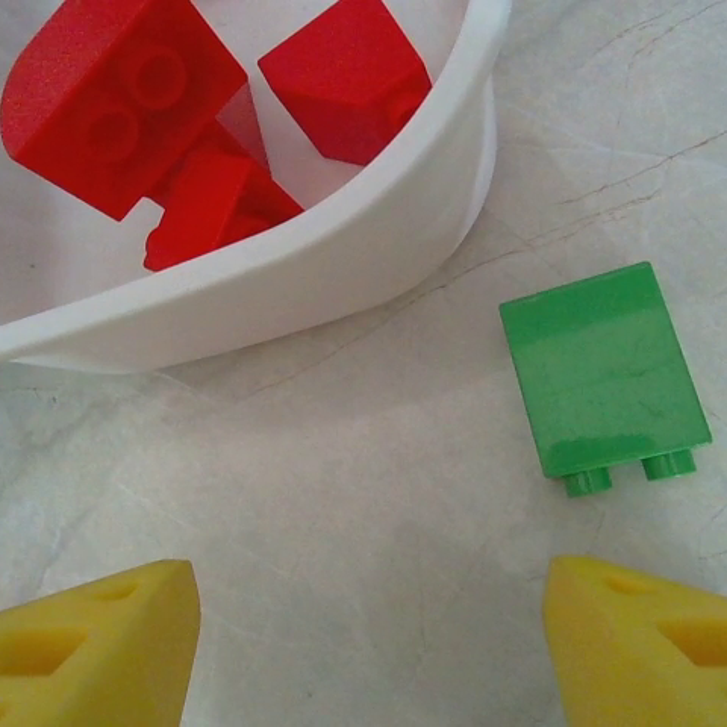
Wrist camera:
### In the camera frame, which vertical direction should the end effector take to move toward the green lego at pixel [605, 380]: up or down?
Up

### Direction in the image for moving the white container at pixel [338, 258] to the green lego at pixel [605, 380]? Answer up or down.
Down

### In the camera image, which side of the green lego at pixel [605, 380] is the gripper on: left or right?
Left

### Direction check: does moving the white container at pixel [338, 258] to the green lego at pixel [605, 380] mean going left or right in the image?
Right

